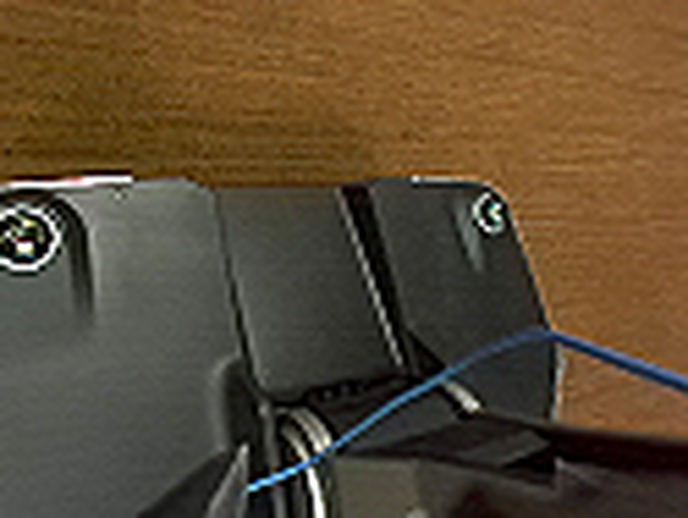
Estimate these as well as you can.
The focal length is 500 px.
Give the depth of point x=432, y=278 relative to the camera.

Maybe 60.9 cm.

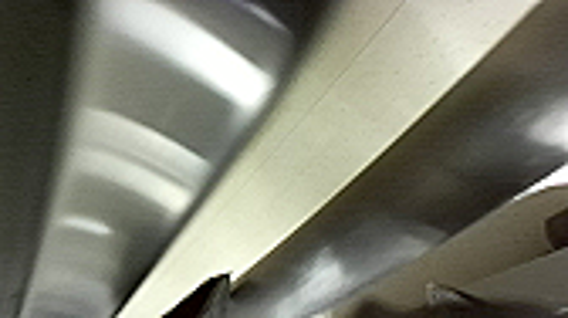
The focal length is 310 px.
Give the depth of point x=522, y=79 relative to the camera.

Maybe 16.1 cm.

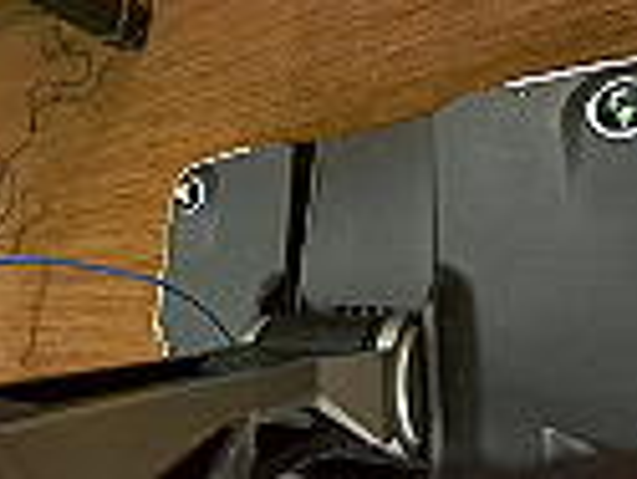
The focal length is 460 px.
Give the depth of point x=201, y=257 relative to the camera.

Maybe 66.1 cm.

